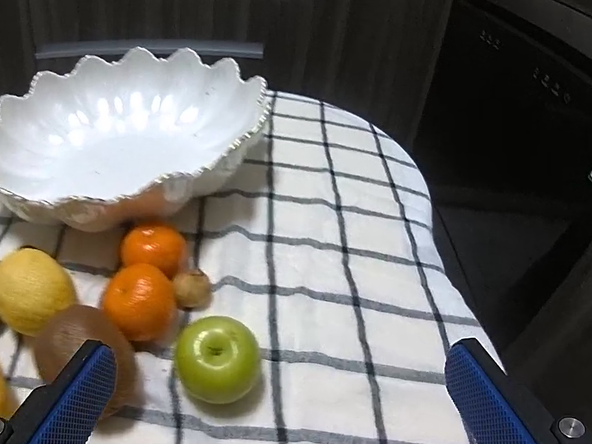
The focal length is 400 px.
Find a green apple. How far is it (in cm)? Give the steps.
Pixel: (217, 350)
Endpoints: (173, 360), (260, 360)
Size in pixels = 260 - 173 = 87 px
True size ≈ 4.5 cm
Depth = focal length * true size / size in pixels = 400 * 4.5 / 87 = 20.7 cm
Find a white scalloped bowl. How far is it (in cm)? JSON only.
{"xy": [103, 146], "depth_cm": 38.9}
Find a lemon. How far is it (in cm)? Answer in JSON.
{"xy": [34, 289], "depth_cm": 20.0}
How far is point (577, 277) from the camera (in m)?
0.386
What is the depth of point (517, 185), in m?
0.538
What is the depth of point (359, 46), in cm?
83.9
